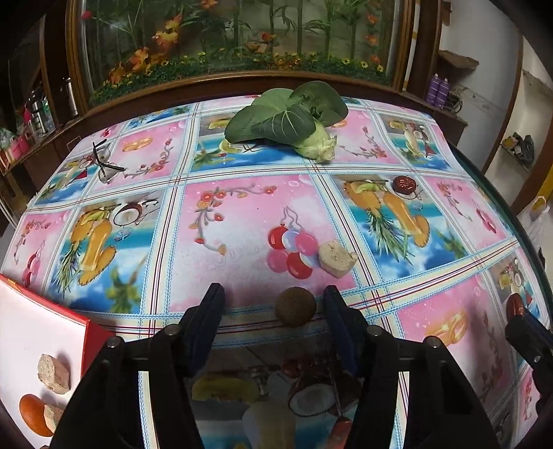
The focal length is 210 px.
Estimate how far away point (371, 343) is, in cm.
6.9
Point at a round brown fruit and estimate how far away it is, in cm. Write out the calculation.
Position in the image: (294, 306)
Edges: (280, 321), (310, 292)
Size in the image = √((310 - 280)² + (321 - 292)²) = 42 px
Real size ≈ 2.1 cm
Distance from the camera = focal length × real size / size in the image = 210 × 2.1 / 42 = 10.5 cm
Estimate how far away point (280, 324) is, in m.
0.111
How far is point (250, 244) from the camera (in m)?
0.145
